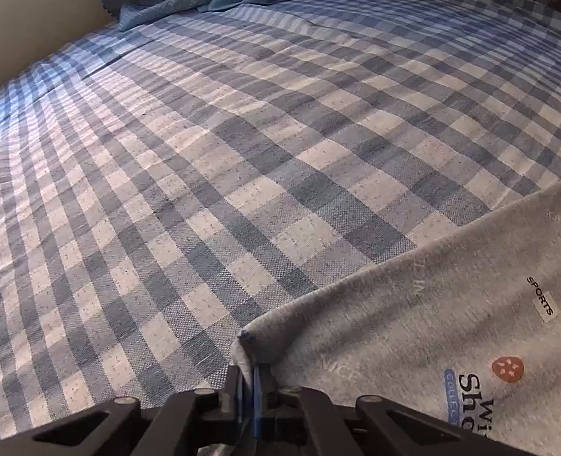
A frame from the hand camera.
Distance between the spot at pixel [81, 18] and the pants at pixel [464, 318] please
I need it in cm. They're about 97.8 centimeters apart.
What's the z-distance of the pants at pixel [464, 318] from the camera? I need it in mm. Maybe 170 millimeters.
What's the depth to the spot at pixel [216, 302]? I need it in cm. The camera is 19.4 centimeters from the spot at pixel [216, 302].
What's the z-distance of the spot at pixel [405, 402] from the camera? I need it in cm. It's roughly 14.6 centimeters from the lens.
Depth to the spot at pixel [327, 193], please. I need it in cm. I'd estimate 23.8 centimeters.
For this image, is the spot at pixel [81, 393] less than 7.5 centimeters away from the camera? No
